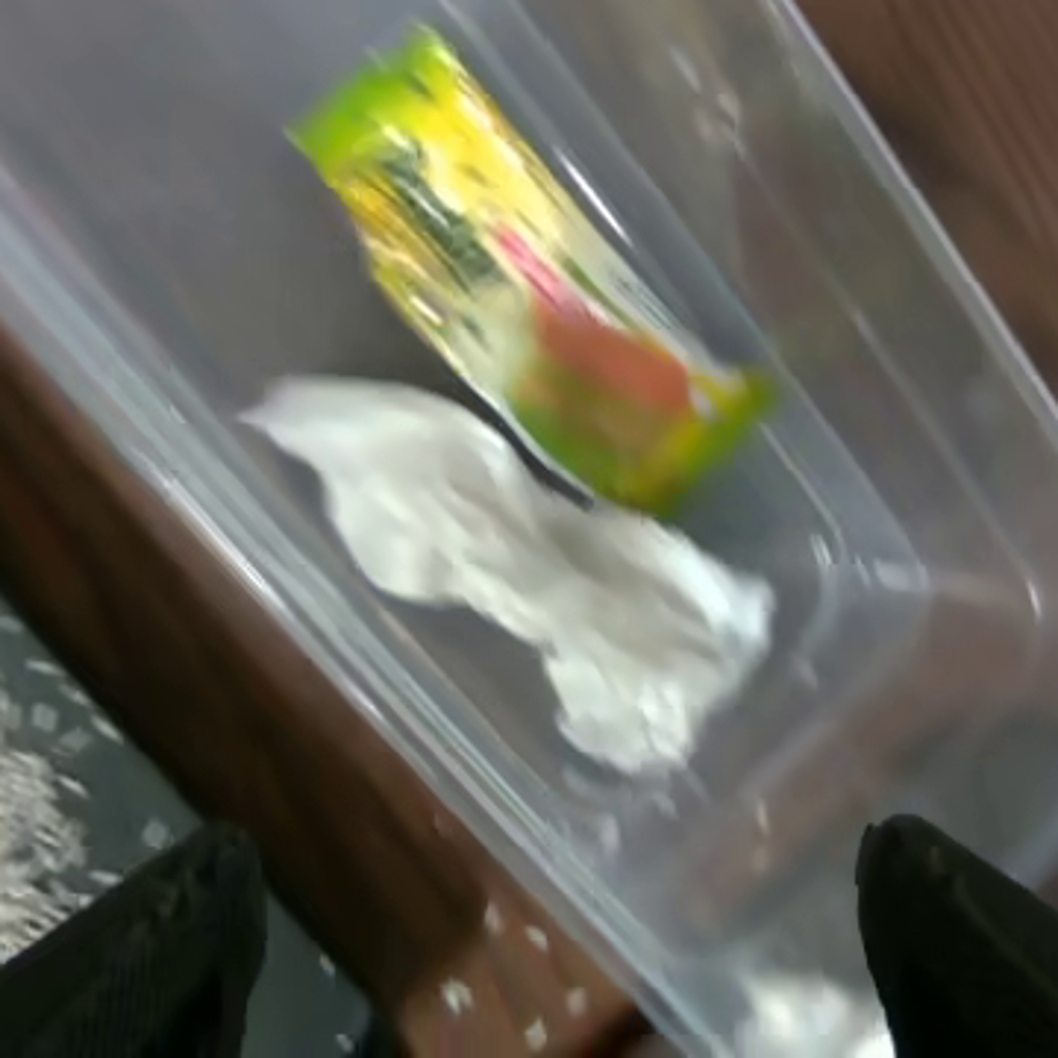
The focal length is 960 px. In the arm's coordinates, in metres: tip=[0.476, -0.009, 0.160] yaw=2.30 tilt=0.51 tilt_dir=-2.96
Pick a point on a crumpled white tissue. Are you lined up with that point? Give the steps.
Crumpled white tissue: at (533, 574)
Spot straight below the gripper: (376, 638)
Gap right in the picture ≈ 0.035 m
Gap up in the picture ≈ 0.018 m
Picture right, in the arm's axes = (cos(yaw), sin(yaw)) = (cos(2.30), sin(2.30)) = (-0.666, 0.746)
Picture up, in the arm's axes = (-sin(yaw), cos(yaw)) = (-0.746, -0.666)
Move = gap right * picture right + gap up * picture up = 0.035 * (-0.666, 0.746) + 0.018 * (-0.746, -0.666) = (-0.037, 0.014) m
Target = tip + move = (0.476, -0.009) + (-0.037, 0.014) = (0.439, 0.005) m
Distance to move = sqrt((-0.037)^2 + 0.014^2) = 0.040 m
Lined up (within 0.02 m)? 0.040 >= 0.02, so no
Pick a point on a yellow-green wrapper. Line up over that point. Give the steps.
Yellow-green wrapper: at (518, 280)
Spot straight below the gripper: (376, 638)
Gap right in the picture ≈ 0.032 m
Gap up in the picture ≈ 0.091 m
Picture right, in the arm's axes = (cos(yaw), sin(yaw)) = (cos(2.30), sin(2.30)) = (-0.666, 0.746)
Picture up, in the arm's axes = (-sin(yaw), cos(yaw)) = (-0.746, -0.666)
Move = gap right * picture right + gap up * picture up = 0.032 * (-0.666, 0.746) + 0.091 * (-0.746, -0.666) = (-0.089, -0.037) m
Target = tip + move = (0.476, -0.009) + (-0.089, -0.037) = (0.387, -0.046) m
Distance to move = sqrt((-0.089)^2 + (-0.037)^2) = 0.096 m
Lined up to begin with (within 0.02 m)? 0.096 >= 0.02, so no
